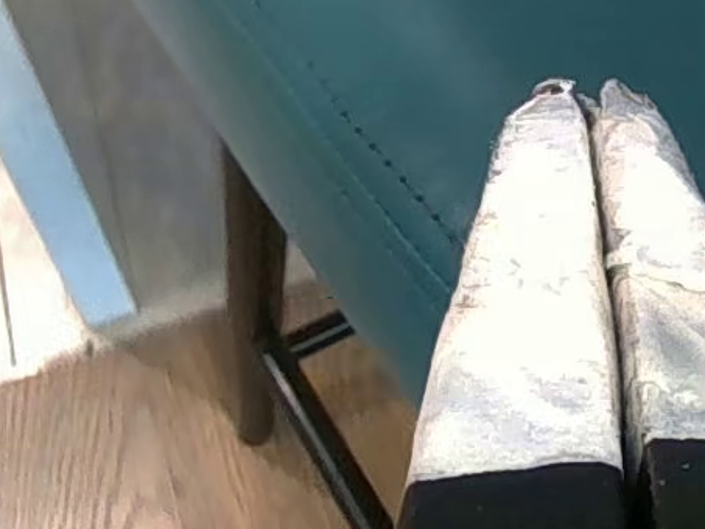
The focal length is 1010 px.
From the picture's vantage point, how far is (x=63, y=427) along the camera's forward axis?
2.679ft

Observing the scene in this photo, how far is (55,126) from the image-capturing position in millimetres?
666

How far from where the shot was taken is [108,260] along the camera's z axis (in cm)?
80.4

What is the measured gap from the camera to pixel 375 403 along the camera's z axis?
0.808 meters

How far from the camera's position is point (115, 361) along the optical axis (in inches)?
33.13

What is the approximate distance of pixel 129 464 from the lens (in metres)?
0.799

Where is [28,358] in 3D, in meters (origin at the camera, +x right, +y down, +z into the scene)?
(-0.249, 0.071, 0.847)

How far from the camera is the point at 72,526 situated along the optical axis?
2.547 ft

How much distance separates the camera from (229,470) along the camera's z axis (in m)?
0.791

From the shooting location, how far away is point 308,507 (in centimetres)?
77.3
